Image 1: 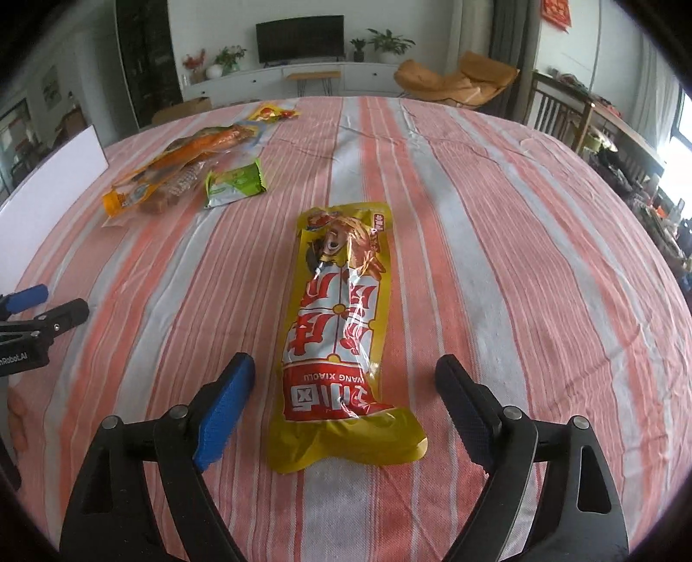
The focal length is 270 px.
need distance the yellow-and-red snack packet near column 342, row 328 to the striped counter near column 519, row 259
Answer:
13.3 cm.
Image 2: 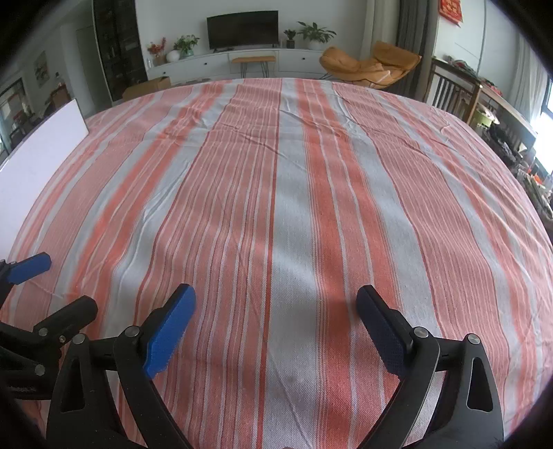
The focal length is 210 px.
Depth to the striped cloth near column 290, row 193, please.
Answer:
14.9 cm.
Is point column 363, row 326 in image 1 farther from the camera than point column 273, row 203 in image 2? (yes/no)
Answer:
No.
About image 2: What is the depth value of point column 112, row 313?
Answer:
9.2 cm.
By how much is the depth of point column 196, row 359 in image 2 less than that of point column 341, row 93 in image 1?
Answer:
186.8 cm.
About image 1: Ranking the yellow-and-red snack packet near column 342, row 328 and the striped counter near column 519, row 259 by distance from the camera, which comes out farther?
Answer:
The striped counter.
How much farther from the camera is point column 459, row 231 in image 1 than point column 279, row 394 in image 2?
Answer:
8.9 cm.
